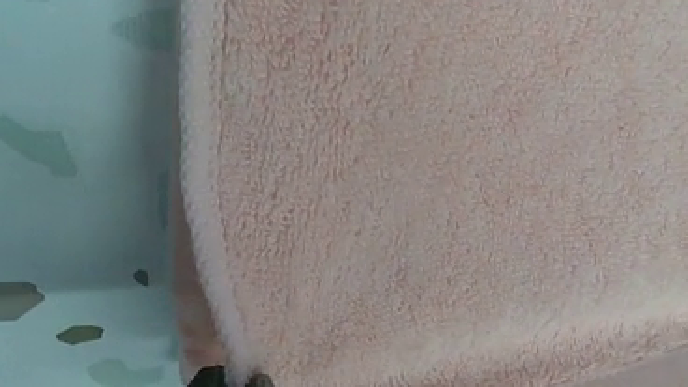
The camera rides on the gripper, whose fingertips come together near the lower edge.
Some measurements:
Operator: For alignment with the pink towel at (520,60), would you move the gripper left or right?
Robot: Right.
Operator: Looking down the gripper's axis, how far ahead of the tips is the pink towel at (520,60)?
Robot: Approx. 5 cm.
